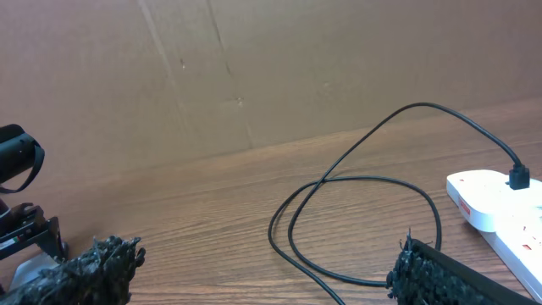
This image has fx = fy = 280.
Query: Determine whether the plug is positioned to the right of the gripper in the frame.
Result: Yes
Query: Give the along-axis distance from the fingertip plane to the plug. (in centimetres)
Result: That'd be 15.3 cm.
Query: What's the distance between the gripper's fingertips and the white power strip in centimetres?
Result: I estimate 27.4 cm.
